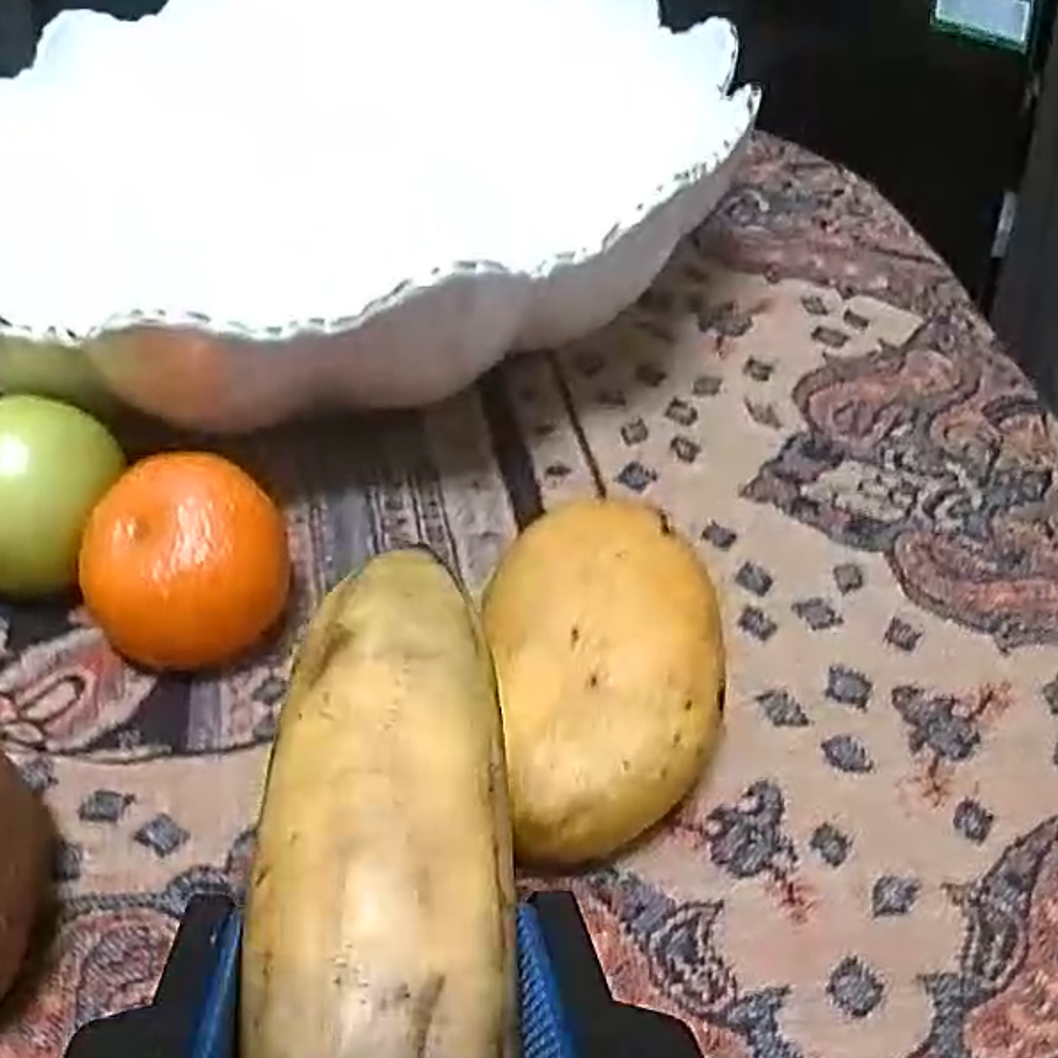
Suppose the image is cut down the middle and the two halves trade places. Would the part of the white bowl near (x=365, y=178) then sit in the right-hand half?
yes
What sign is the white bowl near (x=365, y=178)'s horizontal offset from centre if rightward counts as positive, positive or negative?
negative
